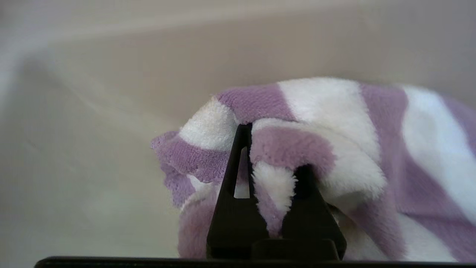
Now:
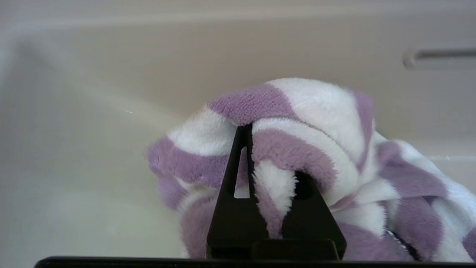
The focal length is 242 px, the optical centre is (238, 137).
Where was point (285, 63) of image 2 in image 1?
[367, 63]
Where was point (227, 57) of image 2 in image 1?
[287, 59]
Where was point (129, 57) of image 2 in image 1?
[160, 67]
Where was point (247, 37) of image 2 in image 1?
[317, 29]
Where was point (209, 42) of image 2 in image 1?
[263, 41]
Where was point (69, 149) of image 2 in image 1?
[94, 182]
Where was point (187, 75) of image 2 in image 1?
[233, 84]
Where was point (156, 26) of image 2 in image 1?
[193, 25]
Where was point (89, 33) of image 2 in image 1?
[111, 40]
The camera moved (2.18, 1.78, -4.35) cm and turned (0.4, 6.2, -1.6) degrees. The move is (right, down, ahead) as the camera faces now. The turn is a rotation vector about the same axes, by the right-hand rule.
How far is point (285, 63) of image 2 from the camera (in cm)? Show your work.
In image 1: (367, 63)
Lens distortion: small
Without the rotation = (367, 63) rotated by (-0.4, -6.2, 1.6) degrees = (337, 72)
Shift in x = 337 - 285 = 52 px
Pixels from centre = 337 - 238 = 99 px
Depth = (focal length * move right - pixels from centre * move ahead) / shift = (242 * 2.18 - 99 * (-4.35)) / 52 = (527.56 - (-430.65)) / 52 = 958.21 / 52 = 18.4 cm
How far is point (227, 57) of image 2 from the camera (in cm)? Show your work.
In image 1: (287, 59)
Lens distortion: small
Without the rotation = (287, 59) rotated by (-0.4, -6.2, 1.6) degrees = (262, 63)
Shift in x = 262 - 227 = 35 px
Pixels from centre = 262 - 238 = 24 px
Depth = (focal length * move right - pixels from centre * move ahead) / shift = (242 * 2.18 - 24 * (-4.35)) / 35 = (527.56 - (-104.4)) / 35 = 631.96 / 35 = 18.1 cm
